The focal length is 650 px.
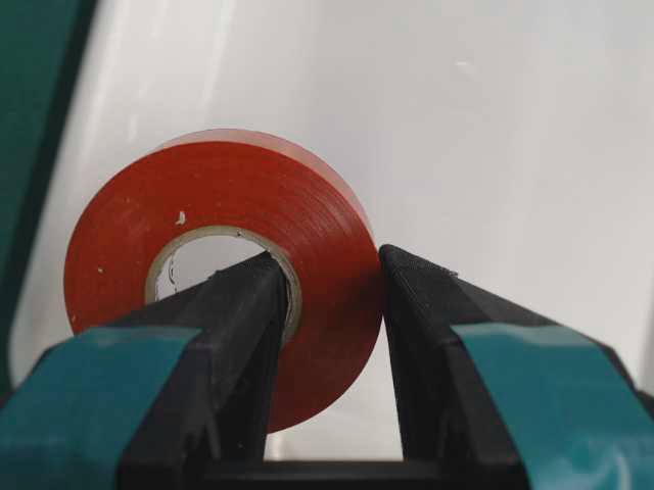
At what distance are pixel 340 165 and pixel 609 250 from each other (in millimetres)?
87

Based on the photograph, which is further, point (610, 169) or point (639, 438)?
point (610, 169)

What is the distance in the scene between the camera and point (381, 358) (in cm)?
21.2

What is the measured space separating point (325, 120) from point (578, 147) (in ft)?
0.27

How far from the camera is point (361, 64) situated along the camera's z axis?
0.22m

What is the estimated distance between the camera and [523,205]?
0.20 m

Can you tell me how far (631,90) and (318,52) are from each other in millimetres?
101

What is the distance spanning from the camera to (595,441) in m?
0.08

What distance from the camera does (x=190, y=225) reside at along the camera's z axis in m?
0.13

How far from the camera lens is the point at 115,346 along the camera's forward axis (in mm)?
95

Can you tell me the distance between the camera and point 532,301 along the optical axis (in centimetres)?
11.8

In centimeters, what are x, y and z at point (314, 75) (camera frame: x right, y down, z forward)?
(-0.1, -5.6, 21.9)

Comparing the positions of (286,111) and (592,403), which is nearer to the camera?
(592,403)

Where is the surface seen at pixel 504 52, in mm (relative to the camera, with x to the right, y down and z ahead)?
(61, -61, 211)

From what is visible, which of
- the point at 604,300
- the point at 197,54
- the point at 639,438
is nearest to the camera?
the point at 639,438

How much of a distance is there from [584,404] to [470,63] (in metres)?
0.15

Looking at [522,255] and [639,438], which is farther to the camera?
[522,255]

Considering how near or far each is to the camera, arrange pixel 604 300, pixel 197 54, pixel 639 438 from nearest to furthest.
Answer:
pixel 639 438 → pixel 604 300 → pixel 197 54

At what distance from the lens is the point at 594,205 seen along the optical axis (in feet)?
0.65

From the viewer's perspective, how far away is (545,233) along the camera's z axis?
0.655 feet

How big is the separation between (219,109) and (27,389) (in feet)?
0.48

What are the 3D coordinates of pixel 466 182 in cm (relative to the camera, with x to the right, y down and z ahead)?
(4.8, -1.9, 20.6)

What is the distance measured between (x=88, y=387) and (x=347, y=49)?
16.1cm
